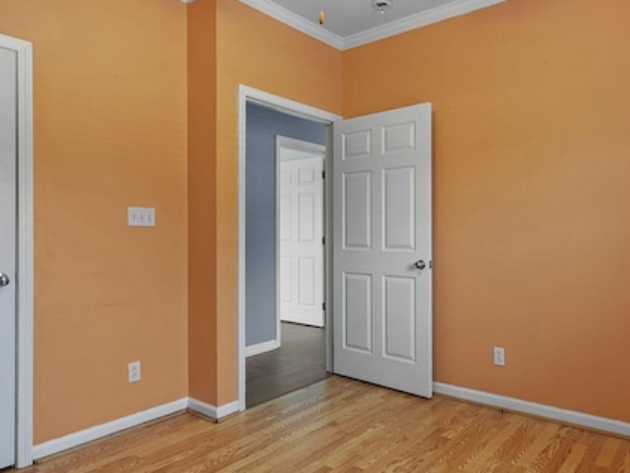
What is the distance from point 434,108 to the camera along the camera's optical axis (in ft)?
10.7

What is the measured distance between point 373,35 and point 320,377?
8.85ft

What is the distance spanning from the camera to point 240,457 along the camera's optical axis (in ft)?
8.13

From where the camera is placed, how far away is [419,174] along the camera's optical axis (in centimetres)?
320

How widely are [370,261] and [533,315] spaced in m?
1.22

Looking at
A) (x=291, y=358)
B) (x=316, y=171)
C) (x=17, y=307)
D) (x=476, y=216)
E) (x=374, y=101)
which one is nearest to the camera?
(x=17, y=307)

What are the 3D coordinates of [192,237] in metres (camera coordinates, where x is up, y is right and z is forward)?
(-0.01, -0.77, 3.16)

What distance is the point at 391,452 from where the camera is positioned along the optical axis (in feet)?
7.98

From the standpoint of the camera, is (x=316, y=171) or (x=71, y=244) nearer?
(x=71, y=244)

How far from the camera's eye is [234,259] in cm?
310

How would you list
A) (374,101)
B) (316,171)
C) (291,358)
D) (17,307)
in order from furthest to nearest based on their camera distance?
(316,171) → (291,358) → (374,101) → (17,307)

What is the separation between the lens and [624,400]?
2.43 metres

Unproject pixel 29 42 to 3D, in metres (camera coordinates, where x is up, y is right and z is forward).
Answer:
(0.96, -1.40, 2.56)

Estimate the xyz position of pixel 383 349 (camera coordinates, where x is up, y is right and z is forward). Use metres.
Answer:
(-0.83, 0.52, 3.42)

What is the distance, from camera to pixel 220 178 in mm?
3030

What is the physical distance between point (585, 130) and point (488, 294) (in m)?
1.16

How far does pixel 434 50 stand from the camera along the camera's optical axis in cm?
326

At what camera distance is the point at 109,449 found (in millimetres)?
2655

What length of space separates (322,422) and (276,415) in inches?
12.9

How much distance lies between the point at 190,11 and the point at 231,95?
63 cm

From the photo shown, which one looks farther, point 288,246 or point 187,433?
point 288,246

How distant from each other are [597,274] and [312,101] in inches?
91.4

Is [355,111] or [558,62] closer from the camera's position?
[558,62]
